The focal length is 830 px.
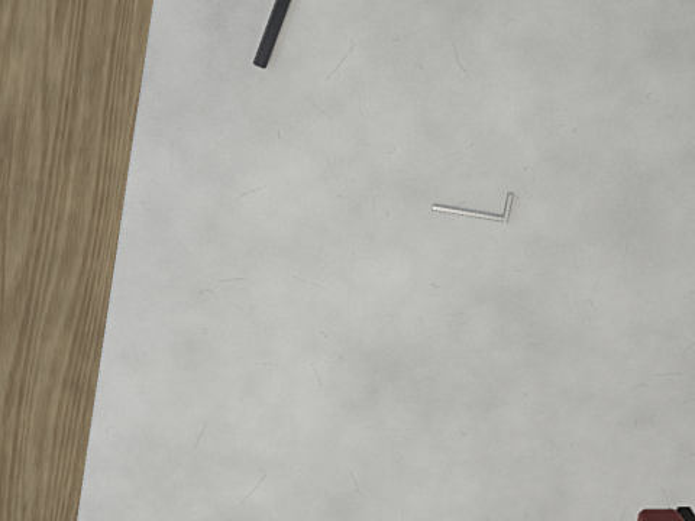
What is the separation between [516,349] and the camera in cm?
41.7

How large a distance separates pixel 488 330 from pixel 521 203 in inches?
2.61

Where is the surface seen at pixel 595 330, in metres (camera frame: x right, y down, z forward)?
(0.124, 0.035, 0.413)

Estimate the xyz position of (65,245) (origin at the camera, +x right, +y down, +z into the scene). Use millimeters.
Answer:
(-375, -20, 1129)

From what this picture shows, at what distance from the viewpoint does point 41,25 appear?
1063 mm

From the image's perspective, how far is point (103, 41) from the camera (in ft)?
3.487

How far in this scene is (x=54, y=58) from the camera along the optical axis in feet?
3.516

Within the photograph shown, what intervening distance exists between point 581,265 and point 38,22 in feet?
2.888

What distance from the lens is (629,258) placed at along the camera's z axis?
1.322ft

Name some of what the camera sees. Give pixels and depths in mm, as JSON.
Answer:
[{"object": "hex key", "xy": [478, 213], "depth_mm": 400}]

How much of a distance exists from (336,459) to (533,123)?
199mm

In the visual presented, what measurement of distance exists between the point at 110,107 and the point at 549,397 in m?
0.819

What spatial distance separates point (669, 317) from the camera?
40.9 centimetres

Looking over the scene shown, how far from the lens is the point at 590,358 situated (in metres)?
0.416

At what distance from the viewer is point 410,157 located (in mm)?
398
